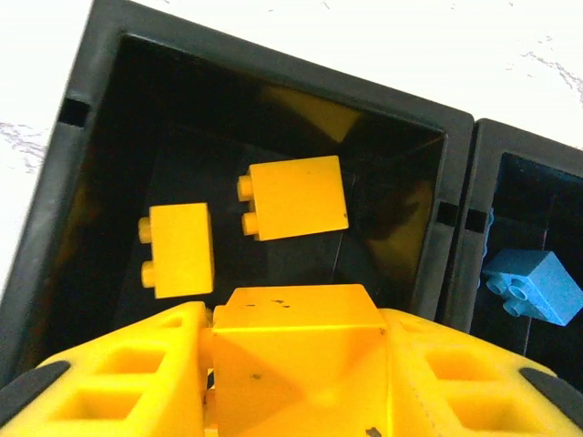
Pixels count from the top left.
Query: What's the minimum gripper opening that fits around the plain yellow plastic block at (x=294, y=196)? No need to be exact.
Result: The width of the plain yellow plastic block at (x=294, y=196) is 4 cm.
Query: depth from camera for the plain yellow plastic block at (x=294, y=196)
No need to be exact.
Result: The range from the camera to the plain yellow plastic block at (x=294, y=196) is 15 cm.
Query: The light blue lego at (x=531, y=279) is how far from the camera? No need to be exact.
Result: The distance between the lens and the light blue lego at (x=531, y=279) is 17 cm.
